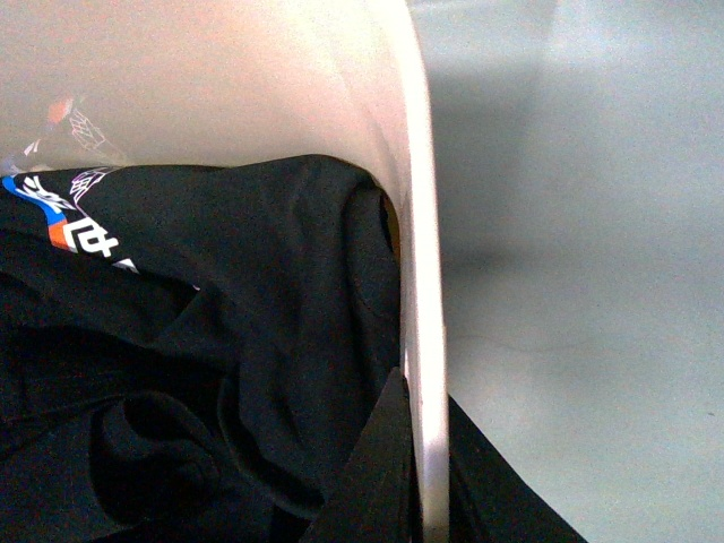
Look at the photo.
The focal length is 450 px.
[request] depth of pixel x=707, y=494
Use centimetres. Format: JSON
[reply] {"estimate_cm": 29.0}
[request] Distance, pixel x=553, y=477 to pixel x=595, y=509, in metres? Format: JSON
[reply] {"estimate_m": 0.033}
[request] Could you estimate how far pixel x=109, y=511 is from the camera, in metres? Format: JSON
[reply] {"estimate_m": 0.195}
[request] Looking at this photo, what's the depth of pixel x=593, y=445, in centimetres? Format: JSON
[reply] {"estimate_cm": 30.0}
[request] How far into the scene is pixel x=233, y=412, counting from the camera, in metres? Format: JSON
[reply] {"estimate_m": 0.211}
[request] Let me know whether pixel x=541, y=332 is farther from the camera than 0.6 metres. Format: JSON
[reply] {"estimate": false}
